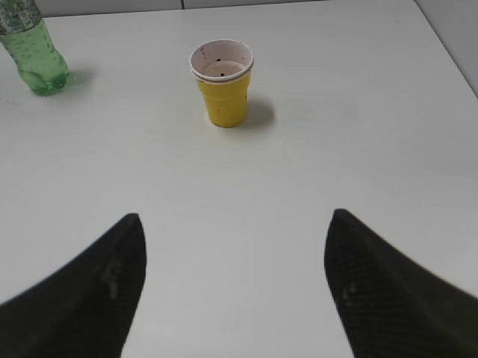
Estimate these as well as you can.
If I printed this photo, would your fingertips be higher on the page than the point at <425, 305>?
yes

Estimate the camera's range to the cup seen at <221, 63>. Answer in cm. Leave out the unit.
43.7

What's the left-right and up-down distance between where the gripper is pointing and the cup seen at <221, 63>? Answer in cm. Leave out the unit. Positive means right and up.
-1.2, 0.3

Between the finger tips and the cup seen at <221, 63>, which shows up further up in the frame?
the cup seen at <221, 63>

